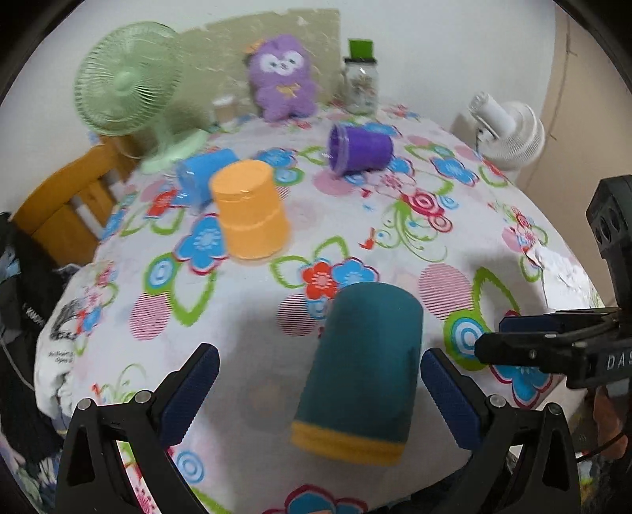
Question: Can you tell how far the point at <198, 186> is from the camera, in inches? Format: JSON
Answer: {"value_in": 9.8}

Question: Can you tell how far the point at <320, 106> is from the camera, in inches? Format: JSON
Answer: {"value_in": 19.8}

Question: Can you tell how far the point at <339, 265> is from the camera, in inches? Format: JSON
Answer: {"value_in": 8.8}

Question: Can you tell how far the point at <345, 200> is from the camera, in inches? Format: JSON
Answer: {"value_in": 10.9}

